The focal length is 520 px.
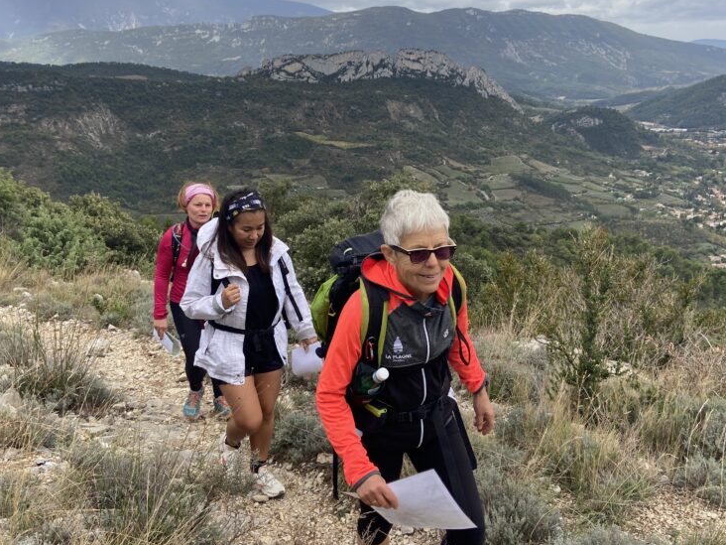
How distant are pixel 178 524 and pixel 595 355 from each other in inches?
115

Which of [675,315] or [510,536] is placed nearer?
[510,536]

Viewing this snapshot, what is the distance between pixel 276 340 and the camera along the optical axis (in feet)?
10.3

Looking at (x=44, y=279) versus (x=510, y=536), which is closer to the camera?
(x=510, y=536)

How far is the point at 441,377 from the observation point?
6.68 ft

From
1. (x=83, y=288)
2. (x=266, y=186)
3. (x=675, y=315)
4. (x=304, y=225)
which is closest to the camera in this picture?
(x=675, y=315)

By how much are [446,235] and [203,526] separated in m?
1.55

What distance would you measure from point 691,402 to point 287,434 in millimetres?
2841

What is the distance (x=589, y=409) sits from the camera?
3.66m

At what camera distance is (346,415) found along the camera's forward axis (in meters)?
1.86

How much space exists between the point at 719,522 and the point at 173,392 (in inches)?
165

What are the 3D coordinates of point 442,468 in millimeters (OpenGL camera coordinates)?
(305, -744, -2002)

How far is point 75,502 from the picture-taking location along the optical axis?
224 cm

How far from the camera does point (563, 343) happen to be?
393 centimetres

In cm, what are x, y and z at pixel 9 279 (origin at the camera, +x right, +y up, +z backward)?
(-521, -10, -778)

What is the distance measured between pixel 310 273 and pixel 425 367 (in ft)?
24.4

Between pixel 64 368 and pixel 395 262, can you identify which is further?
pixel 64 368

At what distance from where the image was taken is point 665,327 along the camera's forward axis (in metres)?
5.27

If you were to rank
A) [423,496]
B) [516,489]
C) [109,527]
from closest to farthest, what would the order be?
[423,496]
[109,527]
[516,489]

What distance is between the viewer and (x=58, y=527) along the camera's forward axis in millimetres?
2038

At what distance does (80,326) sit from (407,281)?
5251 mm

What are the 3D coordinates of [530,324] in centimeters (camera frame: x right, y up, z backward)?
(182, -56, -566)

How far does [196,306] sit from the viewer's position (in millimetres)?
2849
